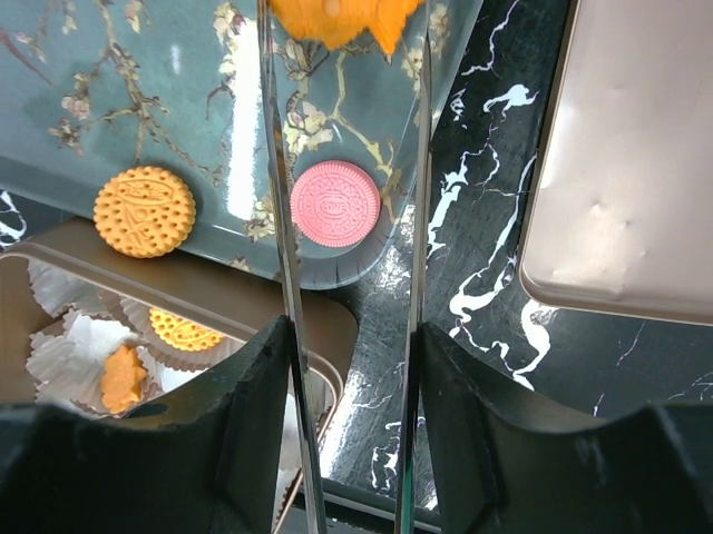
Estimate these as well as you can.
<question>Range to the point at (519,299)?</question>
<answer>241 mm.</answer>
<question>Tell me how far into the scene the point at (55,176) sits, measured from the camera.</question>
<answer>240 mm.</answer>
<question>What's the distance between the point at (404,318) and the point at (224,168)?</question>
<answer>130 mm.</answer>
